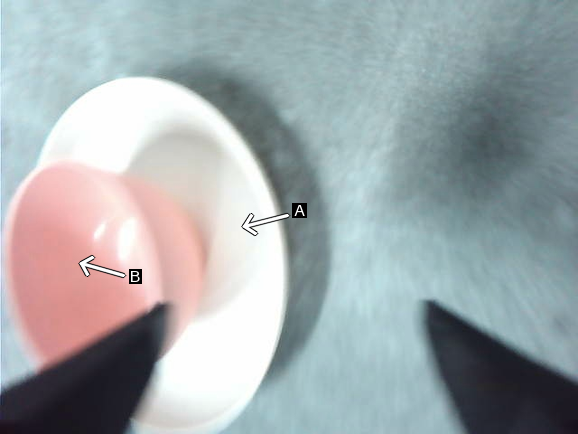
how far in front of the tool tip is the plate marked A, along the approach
About 8.6 centimeters.
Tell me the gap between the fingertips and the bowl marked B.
About 18.1 centimeters.
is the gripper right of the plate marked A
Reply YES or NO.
YES.
